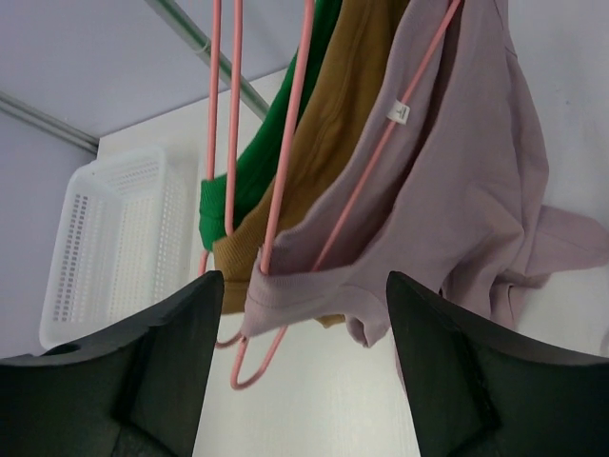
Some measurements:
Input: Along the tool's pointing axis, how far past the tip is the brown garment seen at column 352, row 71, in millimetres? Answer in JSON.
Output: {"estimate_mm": 152}
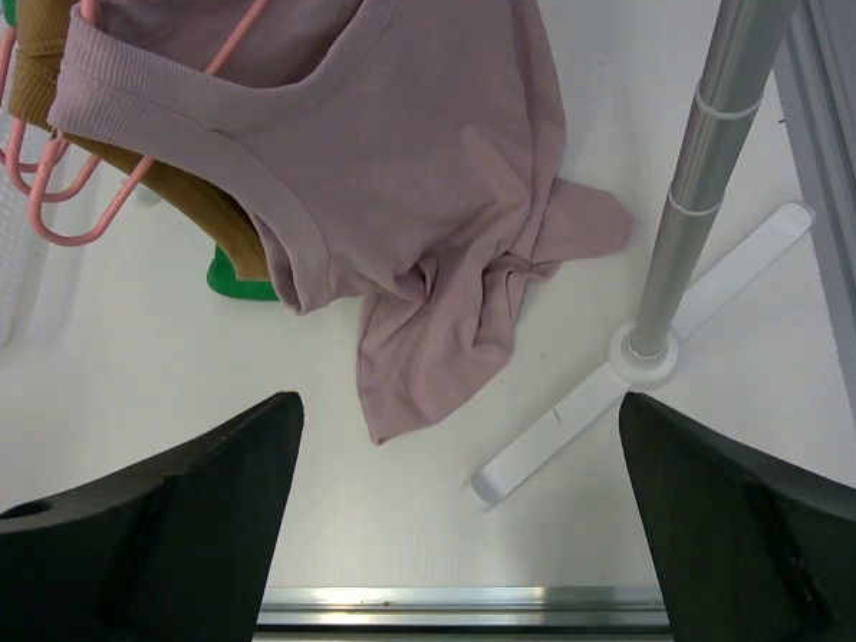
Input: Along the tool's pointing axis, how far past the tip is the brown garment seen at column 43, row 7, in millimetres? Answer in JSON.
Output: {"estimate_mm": 155}
